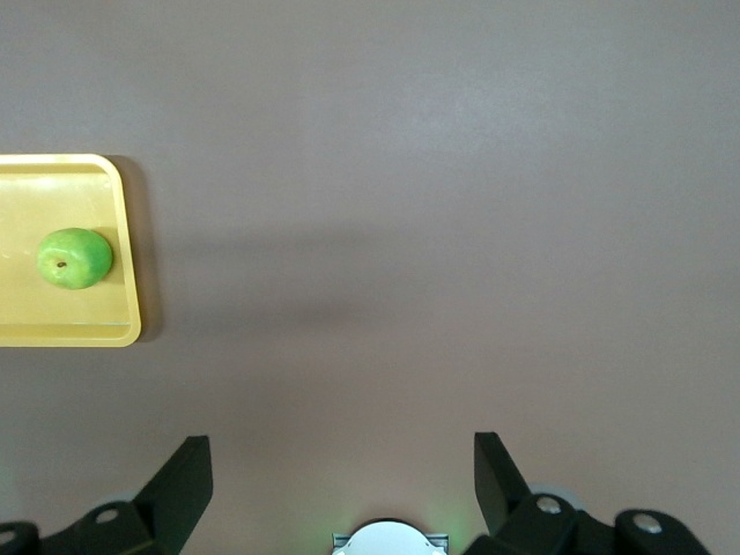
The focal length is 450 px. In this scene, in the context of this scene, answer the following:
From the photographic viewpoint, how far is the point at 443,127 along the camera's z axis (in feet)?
1.845

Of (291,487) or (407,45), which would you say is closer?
(407,45)

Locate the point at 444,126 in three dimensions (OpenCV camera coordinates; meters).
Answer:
(0.090, -0.192, 0.562)

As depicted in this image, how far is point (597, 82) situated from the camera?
54.1 cm

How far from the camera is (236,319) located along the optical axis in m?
0.642

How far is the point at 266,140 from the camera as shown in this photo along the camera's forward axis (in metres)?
0.576

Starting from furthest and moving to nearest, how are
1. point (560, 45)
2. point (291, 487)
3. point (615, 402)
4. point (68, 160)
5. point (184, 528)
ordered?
1. point (291, 487)
2. point (615, 402)
3. point (68, 160)
4. point (560, 45)
5. point (184, 528)

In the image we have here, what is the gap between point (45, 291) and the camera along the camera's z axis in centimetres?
63.9

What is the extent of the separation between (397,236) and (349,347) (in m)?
0.174

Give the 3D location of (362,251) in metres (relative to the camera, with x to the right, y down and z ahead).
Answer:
(-0.014, -0.038, 0.608)

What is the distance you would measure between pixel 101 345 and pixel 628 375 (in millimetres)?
753

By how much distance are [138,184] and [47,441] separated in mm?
451

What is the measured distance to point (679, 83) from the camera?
1.763ft

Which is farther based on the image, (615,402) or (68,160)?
(615,402)

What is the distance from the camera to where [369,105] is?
0.560 metres

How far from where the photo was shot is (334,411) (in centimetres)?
67.3

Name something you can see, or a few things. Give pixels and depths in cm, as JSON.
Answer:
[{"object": "tray", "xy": [68, 335], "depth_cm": 63.5}]

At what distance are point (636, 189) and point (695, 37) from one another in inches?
7.11
